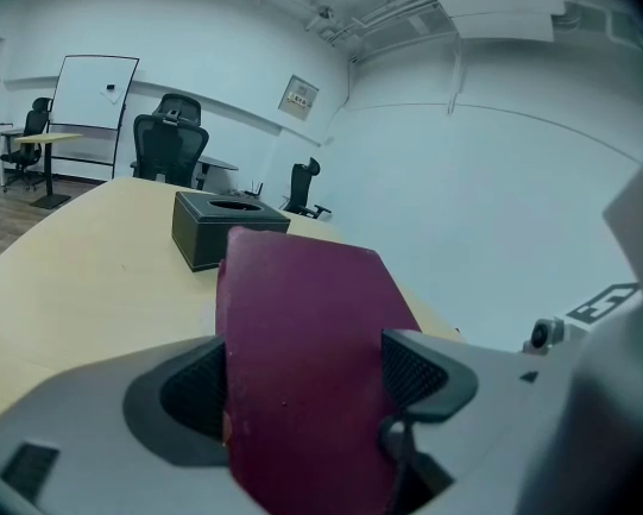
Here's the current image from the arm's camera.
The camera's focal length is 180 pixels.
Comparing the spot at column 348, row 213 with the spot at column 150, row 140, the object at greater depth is the spot at column 348, row 213.
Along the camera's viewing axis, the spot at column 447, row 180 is 1.20 m out.
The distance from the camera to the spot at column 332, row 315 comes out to 0.10 m.
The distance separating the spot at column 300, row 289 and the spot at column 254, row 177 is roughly 2.78 m.
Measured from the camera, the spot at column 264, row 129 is 2.07 m away.
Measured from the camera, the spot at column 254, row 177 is 2.41 m away.
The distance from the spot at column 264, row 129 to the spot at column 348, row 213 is 1.69 m.
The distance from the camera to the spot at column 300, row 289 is 0.10 m.
